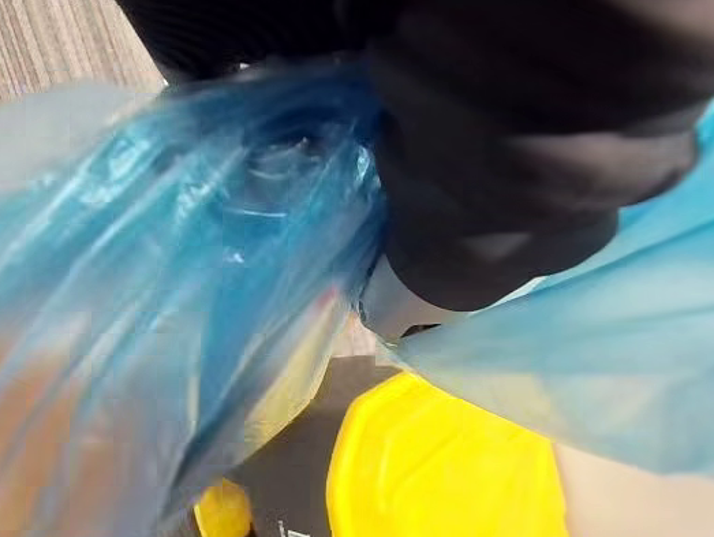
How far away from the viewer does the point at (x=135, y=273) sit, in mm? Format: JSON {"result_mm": 90}
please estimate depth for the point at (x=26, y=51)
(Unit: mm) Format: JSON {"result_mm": 569}
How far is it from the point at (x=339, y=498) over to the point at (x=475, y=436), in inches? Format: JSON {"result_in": 6.3}
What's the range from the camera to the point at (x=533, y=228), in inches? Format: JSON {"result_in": 2.6}
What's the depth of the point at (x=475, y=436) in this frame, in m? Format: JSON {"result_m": 0.409}
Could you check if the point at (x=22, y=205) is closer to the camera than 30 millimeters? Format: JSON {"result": false}
